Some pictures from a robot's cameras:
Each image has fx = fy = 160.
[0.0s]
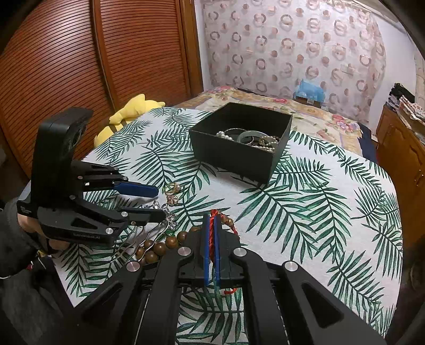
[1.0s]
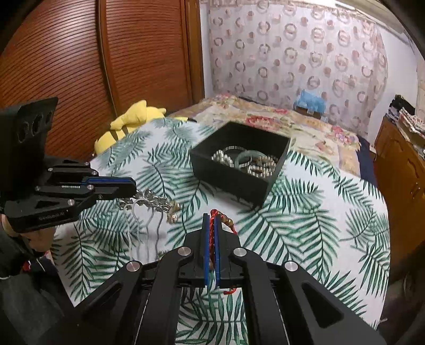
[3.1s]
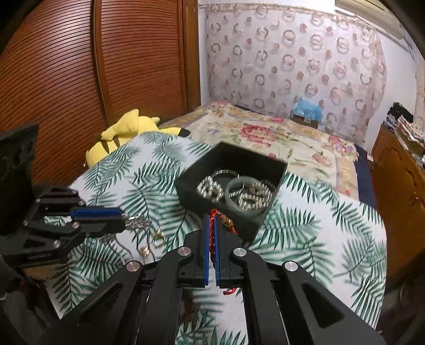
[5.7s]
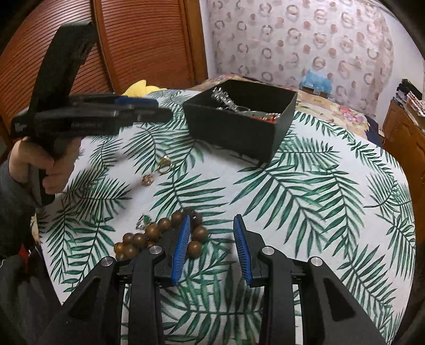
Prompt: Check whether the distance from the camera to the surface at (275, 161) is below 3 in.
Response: no

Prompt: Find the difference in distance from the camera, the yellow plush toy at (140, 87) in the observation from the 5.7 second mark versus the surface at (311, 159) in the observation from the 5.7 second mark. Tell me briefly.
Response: About 17.2 in further away.

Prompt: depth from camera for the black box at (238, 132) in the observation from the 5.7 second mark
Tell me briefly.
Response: 7.1 in.

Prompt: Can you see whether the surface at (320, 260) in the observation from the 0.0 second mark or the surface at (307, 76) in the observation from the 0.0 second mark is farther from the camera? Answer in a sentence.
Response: The surface at (307, 76) in the observation from the 0.0 second mark is the farther one.

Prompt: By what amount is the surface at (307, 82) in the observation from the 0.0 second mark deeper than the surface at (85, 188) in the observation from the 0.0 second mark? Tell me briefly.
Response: 50.0 in more distance.

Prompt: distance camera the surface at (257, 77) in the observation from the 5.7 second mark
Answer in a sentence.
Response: It's about 69.8 in away.

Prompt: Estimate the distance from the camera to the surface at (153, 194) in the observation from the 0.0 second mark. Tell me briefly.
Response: 8.4 in, roughly.

